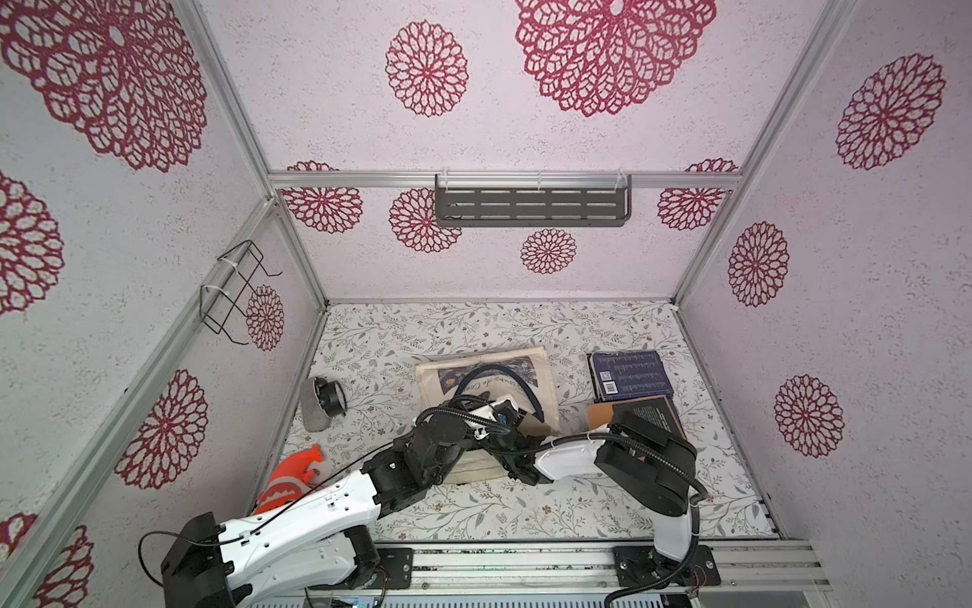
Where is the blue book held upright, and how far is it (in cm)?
(613, 373), 99.6 cm
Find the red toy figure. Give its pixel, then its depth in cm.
(290, 479), 79.5 cm
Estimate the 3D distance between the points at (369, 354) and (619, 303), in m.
0.809
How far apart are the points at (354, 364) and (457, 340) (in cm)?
30.7
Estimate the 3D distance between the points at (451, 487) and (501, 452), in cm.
21.3
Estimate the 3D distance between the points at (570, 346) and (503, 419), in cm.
59.0
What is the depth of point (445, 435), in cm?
53.1
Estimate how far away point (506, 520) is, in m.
0.817
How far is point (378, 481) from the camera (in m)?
0.531
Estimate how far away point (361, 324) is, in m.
1.179
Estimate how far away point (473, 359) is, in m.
0.941
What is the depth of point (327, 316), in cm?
121.7
